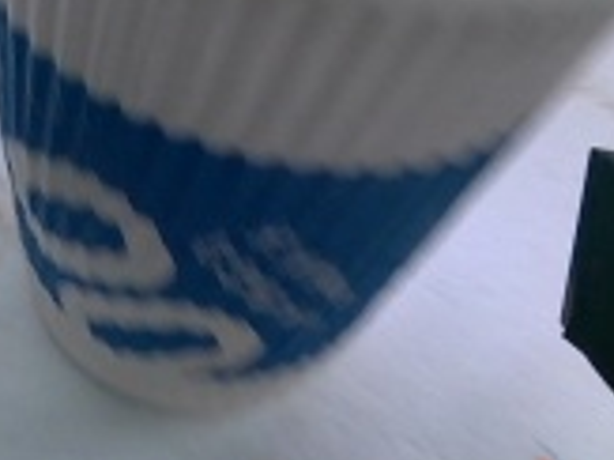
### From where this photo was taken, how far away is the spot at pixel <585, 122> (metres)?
0.200 metres.

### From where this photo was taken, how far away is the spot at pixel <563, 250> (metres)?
0.172 metres.

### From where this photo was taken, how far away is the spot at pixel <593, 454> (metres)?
0.144 metres.

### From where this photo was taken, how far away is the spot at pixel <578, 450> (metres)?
0.144 metres.

